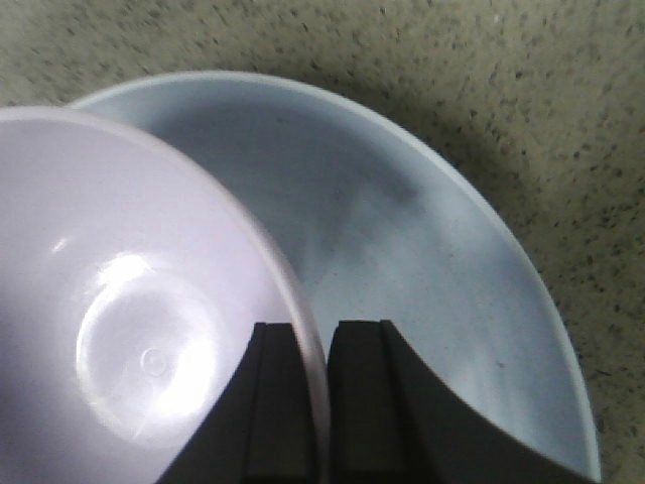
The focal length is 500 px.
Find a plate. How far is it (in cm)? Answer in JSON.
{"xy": [386, 234], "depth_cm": 16.7}
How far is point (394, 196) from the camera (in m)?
0.162
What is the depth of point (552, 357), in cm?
14.2
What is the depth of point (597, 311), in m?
0.158
